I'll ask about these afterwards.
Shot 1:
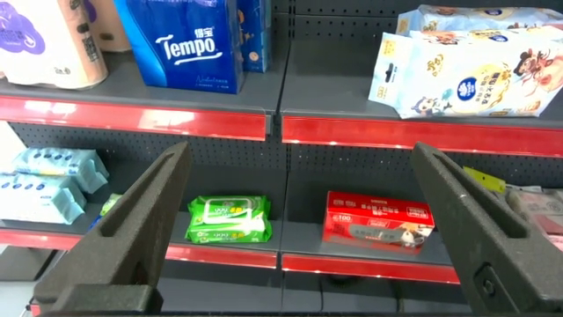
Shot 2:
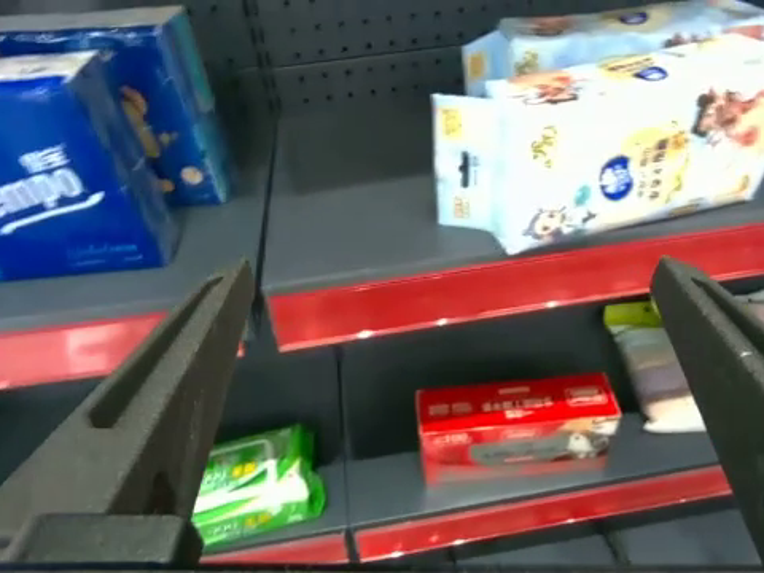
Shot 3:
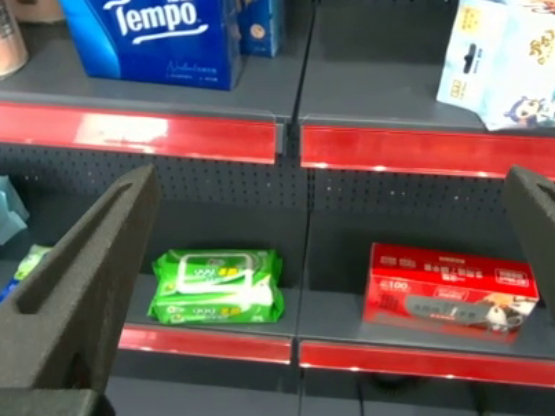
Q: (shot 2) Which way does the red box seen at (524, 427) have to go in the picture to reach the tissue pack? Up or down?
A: Up
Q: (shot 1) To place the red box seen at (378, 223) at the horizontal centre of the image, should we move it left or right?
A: Left
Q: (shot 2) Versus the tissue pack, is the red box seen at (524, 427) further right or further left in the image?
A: Right
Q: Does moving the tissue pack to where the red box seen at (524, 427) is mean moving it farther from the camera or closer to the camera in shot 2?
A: Farther
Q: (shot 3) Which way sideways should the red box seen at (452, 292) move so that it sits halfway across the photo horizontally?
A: Left
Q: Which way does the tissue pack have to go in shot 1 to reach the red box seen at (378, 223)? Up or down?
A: Down
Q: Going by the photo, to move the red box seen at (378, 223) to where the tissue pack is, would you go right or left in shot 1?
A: Left
